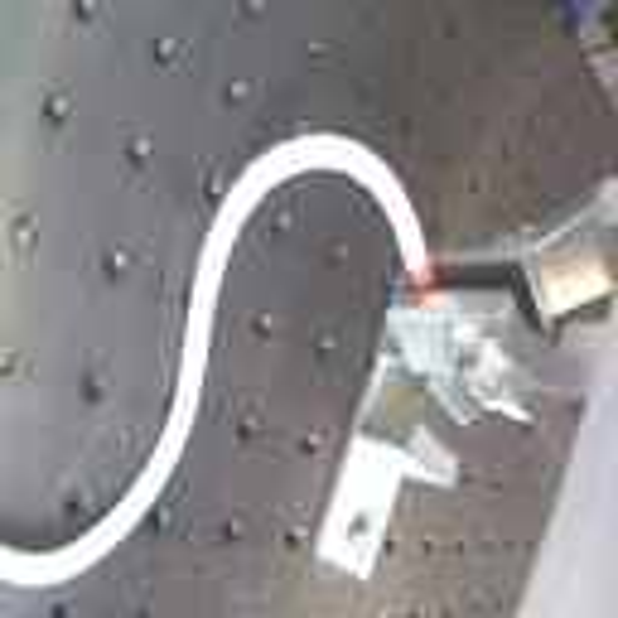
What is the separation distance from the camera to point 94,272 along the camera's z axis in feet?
0.410

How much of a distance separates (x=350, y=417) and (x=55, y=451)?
0.099 metres

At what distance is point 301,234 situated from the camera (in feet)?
0.542

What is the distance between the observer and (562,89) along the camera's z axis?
288mm

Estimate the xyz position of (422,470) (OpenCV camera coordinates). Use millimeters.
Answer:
(39, 40, 167)

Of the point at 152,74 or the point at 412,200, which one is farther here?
the point at 412,200

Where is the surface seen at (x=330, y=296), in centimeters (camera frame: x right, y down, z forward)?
(0.8, -0.4, 17.3)

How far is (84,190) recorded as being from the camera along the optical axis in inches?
4.85

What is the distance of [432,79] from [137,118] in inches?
5.09

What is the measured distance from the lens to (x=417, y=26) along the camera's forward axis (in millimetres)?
202

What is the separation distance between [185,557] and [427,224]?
0.132 meters

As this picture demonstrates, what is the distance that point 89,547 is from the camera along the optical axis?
0.119 metres

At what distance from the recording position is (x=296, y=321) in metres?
0.164

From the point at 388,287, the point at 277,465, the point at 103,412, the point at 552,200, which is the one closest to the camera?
the point at 103,412

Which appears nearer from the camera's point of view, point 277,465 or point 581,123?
point 277,465

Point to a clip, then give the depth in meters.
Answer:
(388, 446), 0.163 meters

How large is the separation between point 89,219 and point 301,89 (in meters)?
0.078

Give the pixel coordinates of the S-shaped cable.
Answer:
[243, 205]

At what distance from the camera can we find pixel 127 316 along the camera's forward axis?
0.131m
